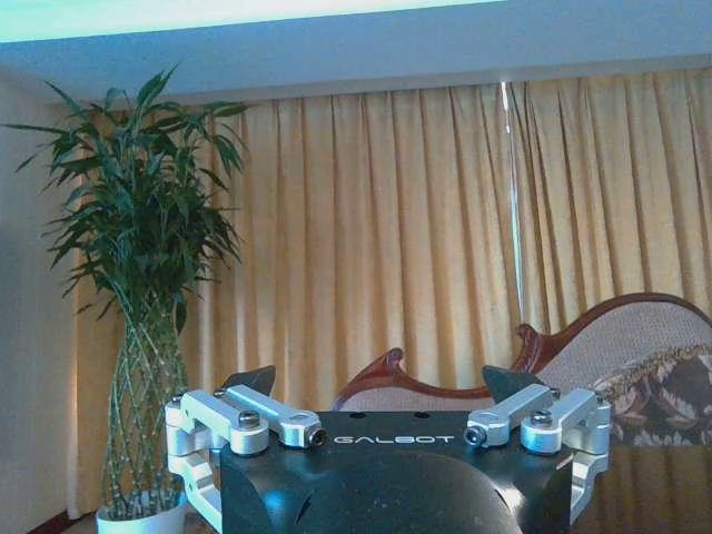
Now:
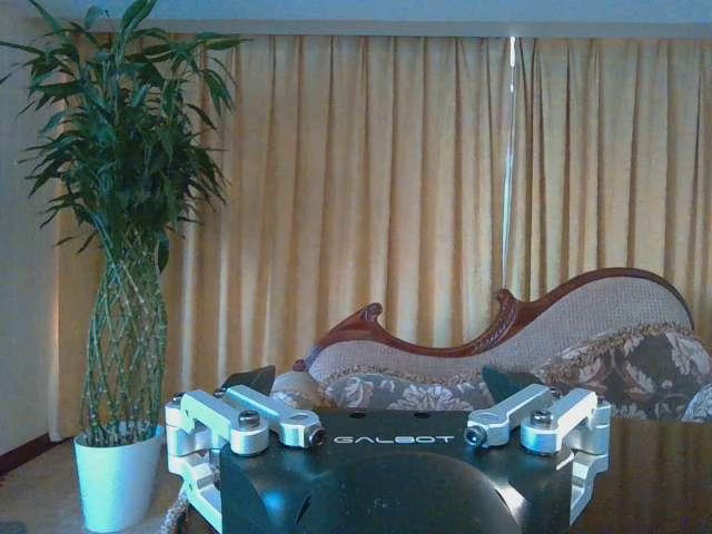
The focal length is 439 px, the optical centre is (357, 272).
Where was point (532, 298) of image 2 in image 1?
[553, 331]
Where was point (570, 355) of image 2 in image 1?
[602, 386]
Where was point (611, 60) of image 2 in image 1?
[600, 96]
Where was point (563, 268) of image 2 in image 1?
[580, 299]
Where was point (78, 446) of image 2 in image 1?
[100, 521]
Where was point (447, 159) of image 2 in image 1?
[453, 201]
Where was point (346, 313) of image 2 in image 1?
[366, 361]
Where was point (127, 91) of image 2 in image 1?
[142, 161]
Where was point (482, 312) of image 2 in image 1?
[503, 349]
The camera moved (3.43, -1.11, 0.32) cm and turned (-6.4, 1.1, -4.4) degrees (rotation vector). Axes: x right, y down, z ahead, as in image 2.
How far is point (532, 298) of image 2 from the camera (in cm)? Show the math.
Same point in image 1: (553, 331)
Lens distortion: small
Corrected for the turn = (553, 331) rotated by (6.4, -1.1, 4.4) degrees = (538, 296)
Parallax in x = 538 - 532 = 6 px, too small to triangulate
Estimated depth: about 238.7 cm
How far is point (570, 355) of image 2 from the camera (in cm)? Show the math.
Same point in image 1: (602, 386)
Lens distortion: small
Corrected for the turn = (602, 386) rotated by (6.4, -1.1, 4.4) degrees = (578, 351)
Parallax in x = 578 - 570 = 8 px, too small to triangulate
Estimated depth: about 165.3 cm
